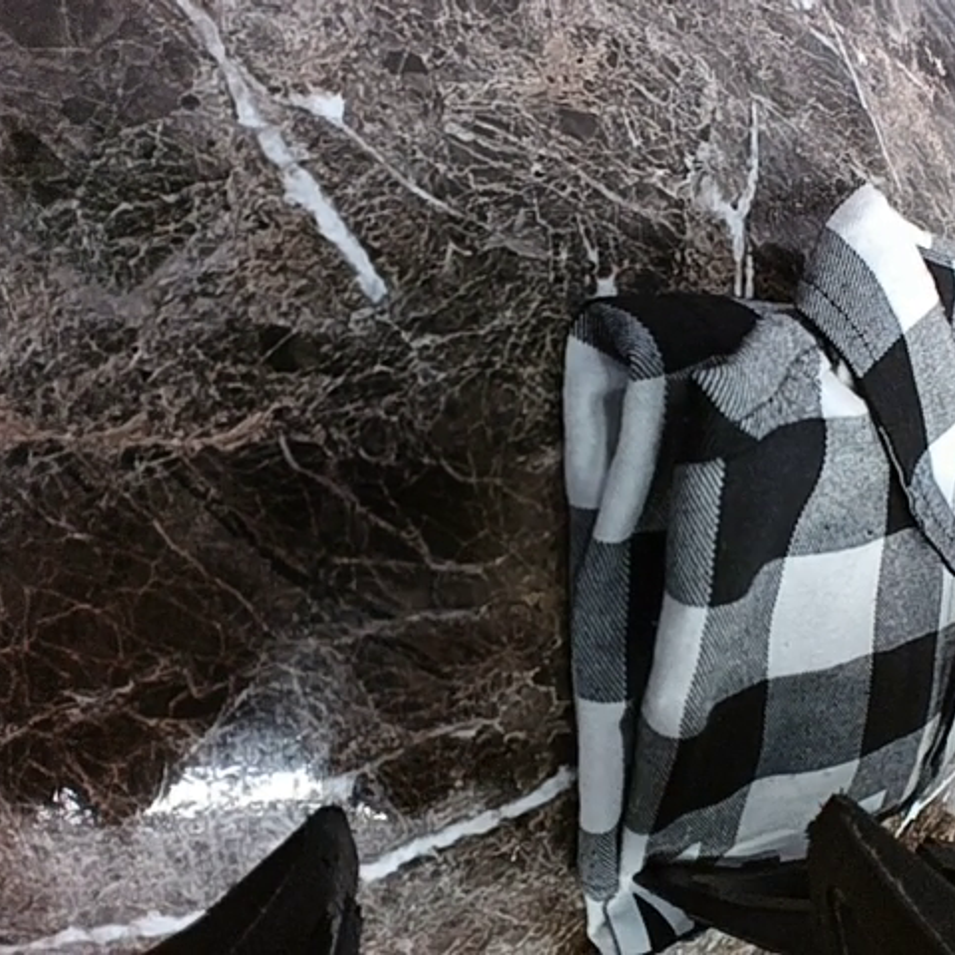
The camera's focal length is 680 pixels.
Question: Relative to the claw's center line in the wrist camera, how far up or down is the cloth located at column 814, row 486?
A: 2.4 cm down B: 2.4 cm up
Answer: B: 2.4 cm up

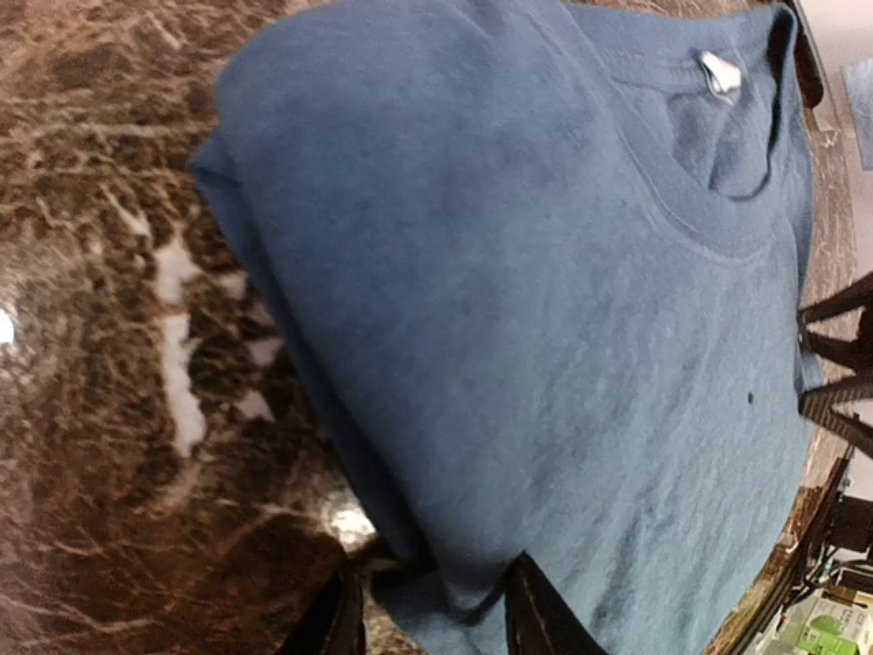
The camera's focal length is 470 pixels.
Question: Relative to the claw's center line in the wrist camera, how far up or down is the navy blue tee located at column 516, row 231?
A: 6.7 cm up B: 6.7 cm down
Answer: A: 6.7 cm up

